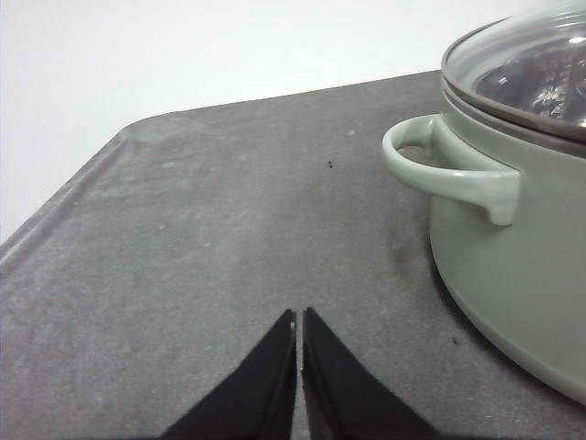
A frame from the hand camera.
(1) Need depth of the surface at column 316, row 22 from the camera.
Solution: Around 65.4 centimeters.
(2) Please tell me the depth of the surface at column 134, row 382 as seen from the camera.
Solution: Around 27.0 centimeters.
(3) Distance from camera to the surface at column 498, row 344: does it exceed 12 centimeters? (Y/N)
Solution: Y.
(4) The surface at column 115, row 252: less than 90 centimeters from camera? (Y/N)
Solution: Y.
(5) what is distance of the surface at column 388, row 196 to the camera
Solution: Around 39.6 centimeters.
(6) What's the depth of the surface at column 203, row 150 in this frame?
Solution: Around 58.6 centimeters.
